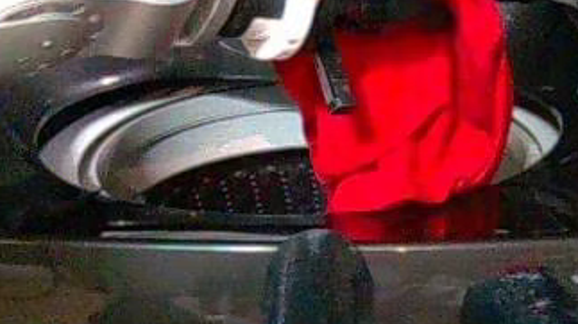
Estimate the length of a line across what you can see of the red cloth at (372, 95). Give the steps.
Real size ≈ 11.6 cm
Endpoints: (302, 121), (502, 48)
Size in the image = √((502 − 302)² + (121 − 48)²) = 213 px
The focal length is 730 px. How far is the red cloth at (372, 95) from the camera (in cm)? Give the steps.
Depth = focal length × real size / size in the image = 730 × 11.6 / 213 = 39.8 cm
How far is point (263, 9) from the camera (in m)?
0.304
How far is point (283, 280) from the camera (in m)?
0.093
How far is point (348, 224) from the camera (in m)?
0.385
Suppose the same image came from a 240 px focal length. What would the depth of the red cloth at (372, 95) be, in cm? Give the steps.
Depth = focal length × real size / size in the image = 240 × 11.6 / 213 = 13.1 cm
